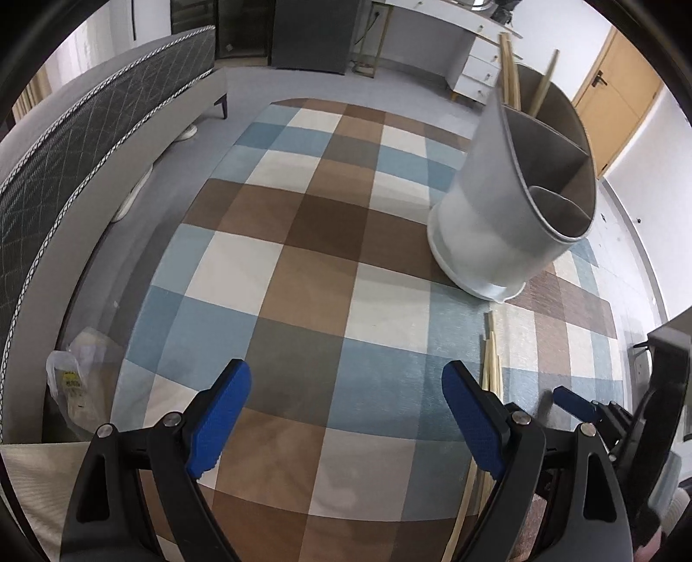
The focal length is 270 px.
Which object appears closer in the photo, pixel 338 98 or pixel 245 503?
pixel 245 503

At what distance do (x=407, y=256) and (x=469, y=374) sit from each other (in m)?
0.146

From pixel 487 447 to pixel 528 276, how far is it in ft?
0.523

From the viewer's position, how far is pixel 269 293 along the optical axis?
0.189 meters

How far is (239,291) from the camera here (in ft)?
0.611

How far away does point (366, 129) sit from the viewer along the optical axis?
312 millimetres

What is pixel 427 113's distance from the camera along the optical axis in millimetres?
1137

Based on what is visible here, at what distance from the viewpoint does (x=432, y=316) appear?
203 millimetres

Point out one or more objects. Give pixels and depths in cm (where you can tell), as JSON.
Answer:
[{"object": "white dresser", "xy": [475, 65]}, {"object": "grey holder", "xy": [519, 207], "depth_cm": 12.7}, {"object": "grey quilted bed", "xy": [65, 164]}, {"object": "tiled floor", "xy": [302, 82], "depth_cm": 110.5}, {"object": "yellow door", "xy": [613, 90]}, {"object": "dark cabinet", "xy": [312, 34]}]

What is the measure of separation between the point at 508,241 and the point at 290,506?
0.731ft

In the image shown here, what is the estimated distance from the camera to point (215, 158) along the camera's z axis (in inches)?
28.70

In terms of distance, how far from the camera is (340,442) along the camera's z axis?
0.501 feet

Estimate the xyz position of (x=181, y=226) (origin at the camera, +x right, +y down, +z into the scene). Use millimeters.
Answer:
(-148, -62, 202)

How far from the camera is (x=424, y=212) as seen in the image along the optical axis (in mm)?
254

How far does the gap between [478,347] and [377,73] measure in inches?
76.07

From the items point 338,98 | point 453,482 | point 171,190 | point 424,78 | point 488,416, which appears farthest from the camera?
point 424,78

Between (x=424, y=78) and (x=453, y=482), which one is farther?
(x=424, y=78)

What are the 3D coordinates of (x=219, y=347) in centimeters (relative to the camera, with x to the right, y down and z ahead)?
(-8.6, 3.6, 16.6)
